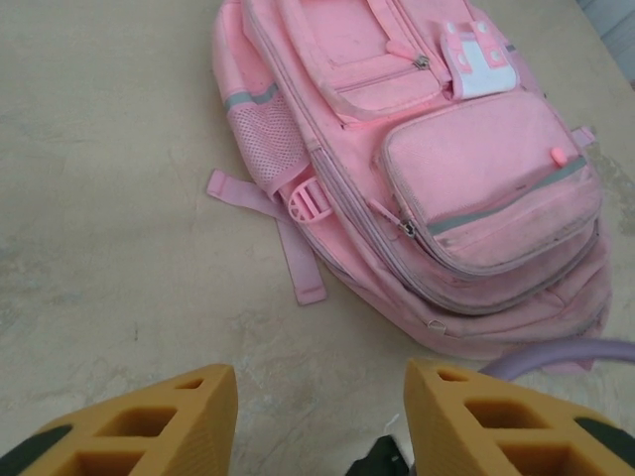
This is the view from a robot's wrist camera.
open gripper how much for the pink buckle at pixel (x=310, y=207)? A rough figure will do.
=> 3 cm.
Depth reading at the pink buckle at pixel (x=310, y=207)? A rough figure will do.
=> 32 cm.
please estimate depth for the backpack
A rough figure will do.
=> 31 cm.
